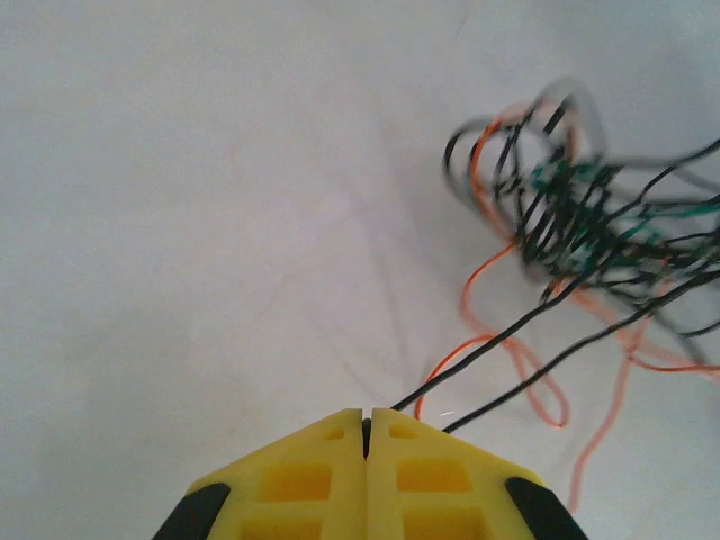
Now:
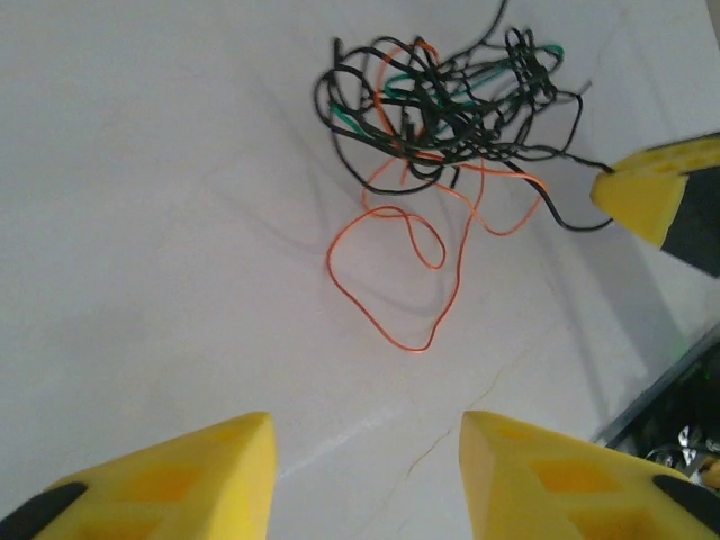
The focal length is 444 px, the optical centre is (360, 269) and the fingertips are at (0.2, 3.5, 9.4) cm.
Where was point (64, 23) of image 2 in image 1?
[199, 29]
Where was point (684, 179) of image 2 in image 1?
out of view
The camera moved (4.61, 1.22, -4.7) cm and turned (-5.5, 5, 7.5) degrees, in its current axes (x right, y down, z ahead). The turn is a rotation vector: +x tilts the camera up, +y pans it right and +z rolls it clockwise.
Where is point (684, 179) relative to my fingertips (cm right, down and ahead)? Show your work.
In image 1: out of view, so can't triangulate
Depth: about 19.0 cm
Right of the camera: about 14.1 cm
Down from the camera: about -3.9 cm
From the fingertips = (right, down, depth) - fingertips = (14.1, -3.9, 19.0) - (0.2, 3.5, 9.4) = (13.9, -7.4, 9.6) cm
Would the fingertips close on that exact spot? no
